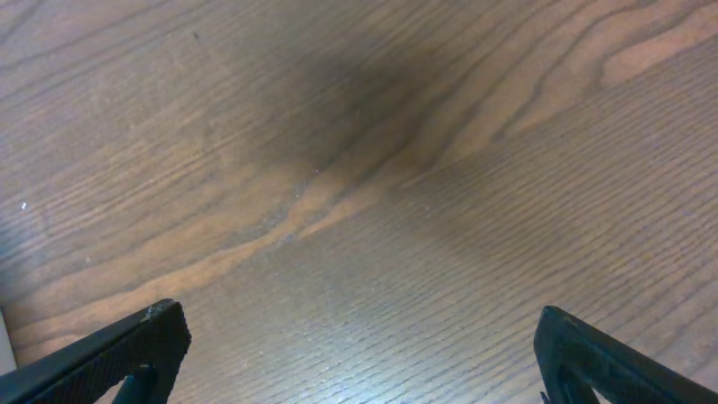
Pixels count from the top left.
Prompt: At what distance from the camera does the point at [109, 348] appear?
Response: Measured from the camera, the point at [109, 348] is 7.1 centimeters away.

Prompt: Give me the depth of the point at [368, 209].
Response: The picture puts the point at [368, 209] at a depth of 23.9 centimeters.

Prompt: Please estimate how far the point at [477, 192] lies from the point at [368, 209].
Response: From the point at [477, 192] to the point at [368, 209] it is 7.0 centimeters.

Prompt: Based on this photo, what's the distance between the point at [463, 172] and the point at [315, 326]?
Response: A straight line from the point at [463, 172] to the point at [315, 326] would be 13.7 centimeters long.

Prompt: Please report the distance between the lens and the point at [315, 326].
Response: Looking through the camera, the point at [315, 326] is about 23.2 centimeters away.

